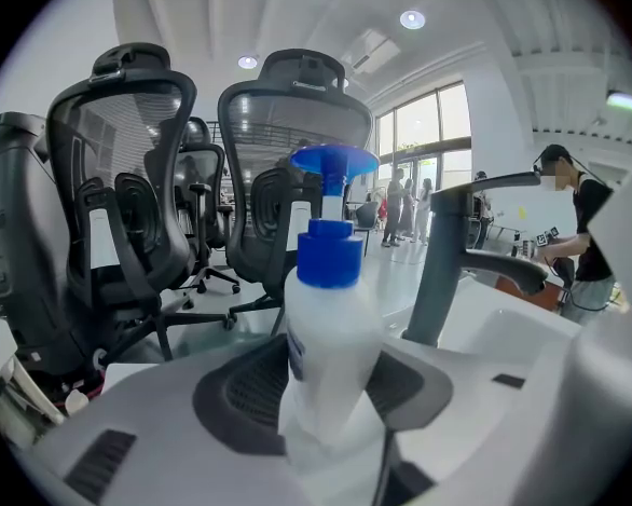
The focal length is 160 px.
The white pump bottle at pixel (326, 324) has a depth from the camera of 6.5 cm.
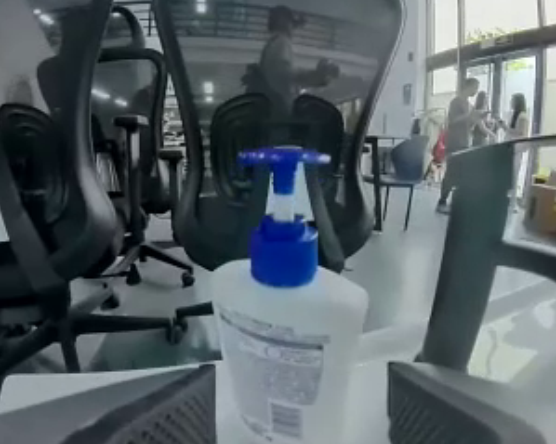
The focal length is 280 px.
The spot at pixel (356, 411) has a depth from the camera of 16.5 cm.
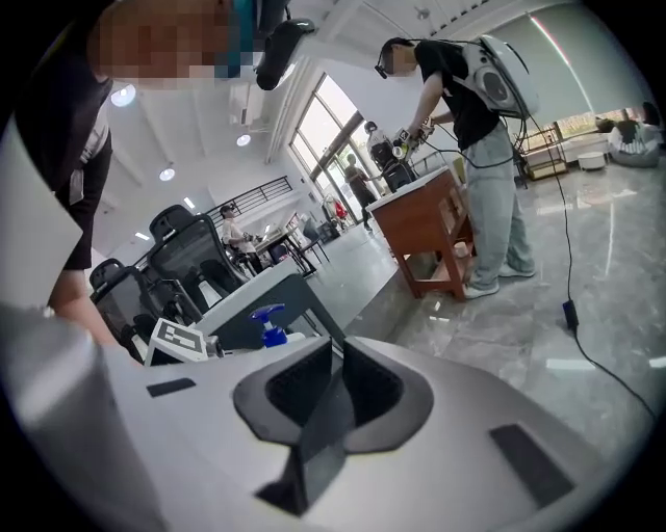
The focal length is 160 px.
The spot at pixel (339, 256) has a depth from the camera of 255.8 cm.
